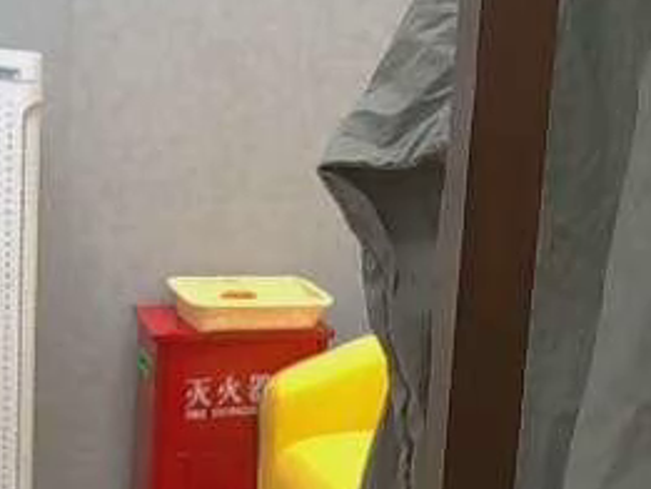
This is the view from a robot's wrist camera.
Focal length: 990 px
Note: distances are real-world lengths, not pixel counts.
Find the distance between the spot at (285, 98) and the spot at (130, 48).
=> Close to 0.32 metres.
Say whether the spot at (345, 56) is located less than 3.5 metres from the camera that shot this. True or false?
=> true
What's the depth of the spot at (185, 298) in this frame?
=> 1.91 metres, roughly.
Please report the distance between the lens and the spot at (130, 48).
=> About 1.96 metres.
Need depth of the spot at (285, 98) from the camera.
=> It's 2.08 metres away.
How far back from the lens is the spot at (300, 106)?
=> About 2.09 metres.
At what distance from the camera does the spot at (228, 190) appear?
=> Approximately 2.07 metres.
